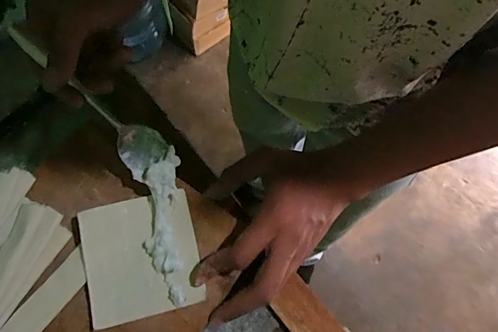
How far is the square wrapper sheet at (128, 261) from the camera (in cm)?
35.3
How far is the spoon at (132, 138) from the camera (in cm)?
33.6
